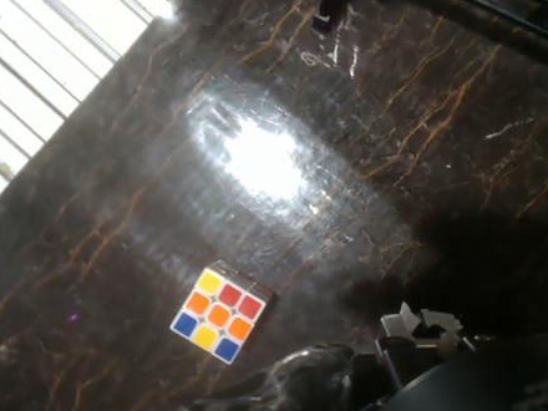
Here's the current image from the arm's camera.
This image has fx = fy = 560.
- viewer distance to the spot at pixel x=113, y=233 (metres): 0.500
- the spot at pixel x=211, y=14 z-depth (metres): 0.489
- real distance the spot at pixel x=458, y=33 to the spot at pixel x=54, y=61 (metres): 0.348
